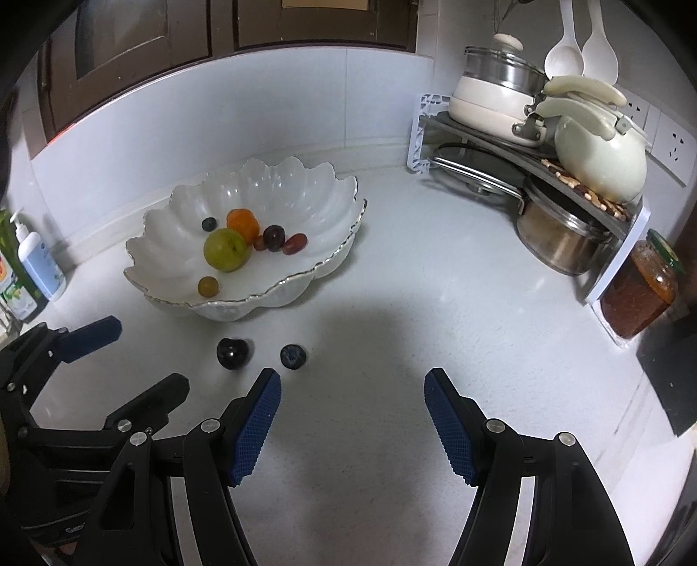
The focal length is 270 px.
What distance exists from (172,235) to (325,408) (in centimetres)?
29.6

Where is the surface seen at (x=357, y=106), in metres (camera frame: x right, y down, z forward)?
(0.010, -0.346, 0.389)

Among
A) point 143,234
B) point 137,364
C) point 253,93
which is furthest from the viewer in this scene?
point 253,93

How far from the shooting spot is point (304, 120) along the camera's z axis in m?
0.378

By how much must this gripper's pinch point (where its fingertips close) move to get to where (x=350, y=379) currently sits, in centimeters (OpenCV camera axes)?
(-0.3, 2.9, 8.7)

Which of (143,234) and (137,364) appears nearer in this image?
(137,364)

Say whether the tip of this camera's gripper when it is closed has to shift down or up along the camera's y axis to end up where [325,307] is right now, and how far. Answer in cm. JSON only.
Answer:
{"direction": "up", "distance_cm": 2.9}

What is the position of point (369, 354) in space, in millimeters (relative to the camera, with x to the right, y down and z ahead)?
(15, 48, 232)

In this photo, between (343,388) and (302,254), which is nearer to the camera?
(343,388)

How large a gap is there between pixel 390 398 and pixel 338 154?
1.392ft

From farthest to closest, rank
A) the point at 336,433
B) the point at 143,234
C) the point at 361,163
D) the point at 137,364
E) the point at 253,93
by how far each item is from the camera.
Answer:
the point at 361,163, the point at 253,93, the point at 143,234, the point at 137,364, the point at 336,433

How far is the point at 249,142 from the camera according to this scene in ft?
1.201

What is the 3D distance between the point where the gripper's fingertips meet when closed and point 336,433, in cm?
8.7

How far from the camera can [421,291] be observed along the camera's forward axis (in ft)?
0.919

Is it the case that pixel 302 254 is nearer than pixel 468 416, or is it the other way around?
pixel 468 416

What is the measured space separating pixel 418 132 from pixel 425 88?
124 mm

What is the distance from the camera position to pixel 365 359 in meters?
0.228

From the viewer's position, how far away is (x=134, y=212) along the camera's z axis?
332 mm

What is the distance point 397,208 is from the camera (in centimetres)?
38.9

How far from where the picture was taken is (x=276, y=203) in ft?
1.173

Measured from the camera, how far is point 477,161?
1.576 ft

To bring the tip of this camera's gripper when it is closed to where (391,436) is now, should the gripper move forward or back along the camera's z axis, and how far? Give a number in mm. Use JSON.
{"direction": "forward", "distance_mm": 56}

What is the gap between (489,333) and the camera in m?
0.247

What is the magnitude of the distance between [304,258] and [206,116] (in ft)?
0.967

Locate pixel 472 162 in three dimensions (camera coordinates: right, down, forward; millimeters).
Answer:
(260, -298, 486)

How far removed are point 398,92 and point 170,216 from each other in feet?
1.461

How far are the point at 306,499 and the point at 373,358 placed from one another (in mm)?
130
